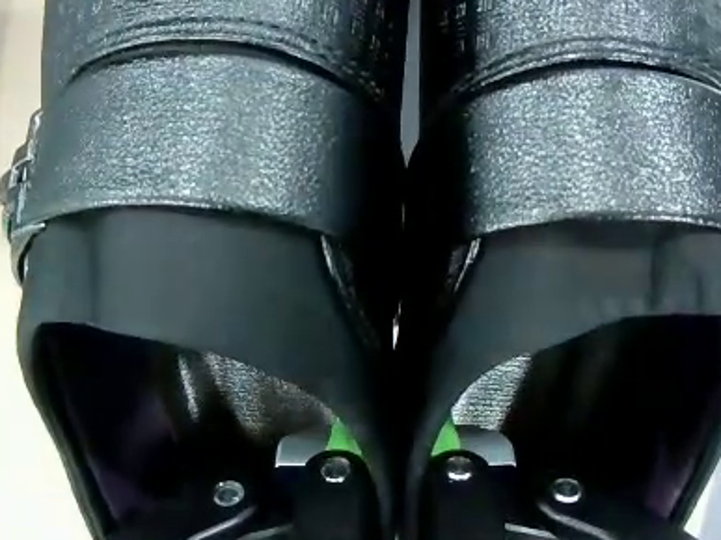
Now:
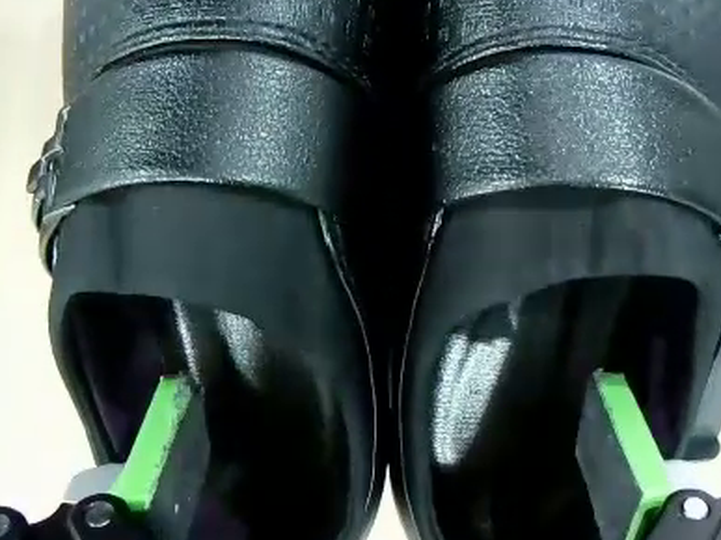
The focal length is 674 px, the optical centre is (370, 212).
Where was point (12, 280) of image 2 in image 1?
hidden
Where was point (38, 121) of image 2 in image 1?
hidden
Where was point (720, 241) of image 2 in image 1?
on the gripper
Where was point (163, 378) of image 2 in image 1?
hidden
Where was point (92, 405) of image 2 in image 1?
on the gripper
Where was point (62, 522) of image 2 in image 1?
on the gripper
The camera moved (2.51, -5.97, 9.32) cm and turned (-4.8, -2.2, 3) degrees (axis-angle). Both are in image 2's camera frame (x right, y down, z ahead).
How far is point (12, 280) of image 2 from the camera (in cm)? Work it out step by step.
Same point in image 1: hidden, so can't triangulate
Estimated depth ≈ 29.4 cm
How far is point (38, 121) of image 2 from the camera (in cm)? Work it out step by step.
Same point in image 1: hidden, so can't triangulate
Estimated depth ≈ 28.7 cm
